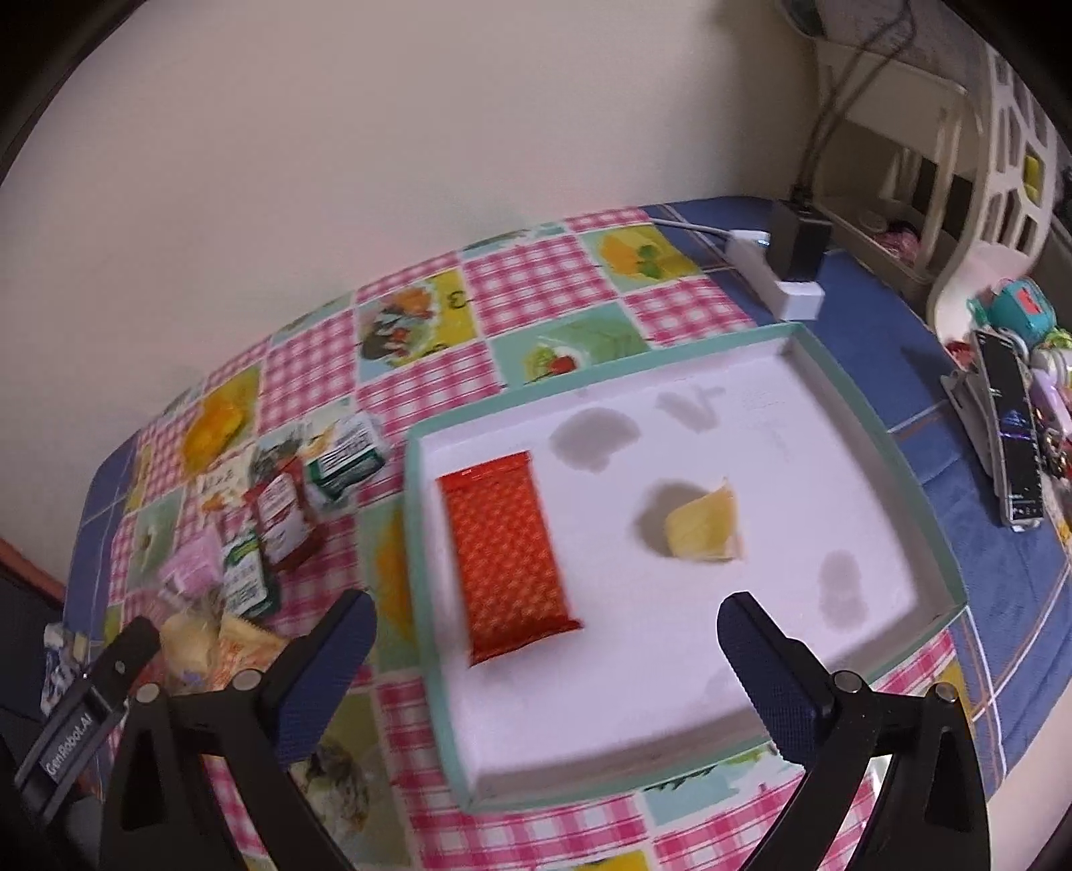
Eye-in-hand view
What would you say the width of the red packet is? -> The real width of the red packet is roughly 6 centimeters.
Looking at this photo, what's the depth of the red packet? -> From the viewpoint of this photo, the red packet is 22 centimeters away.
Calculate the distance from the small yellow snack at column 703, row 529 to the white power strip at column 795, row 301. -> The small yellow snack and the white power strip sit about 24 centimeters from each other.
What is the depth value of the white power strip? -> The z-distance from the camera to the white power strip is 28 centimeters.
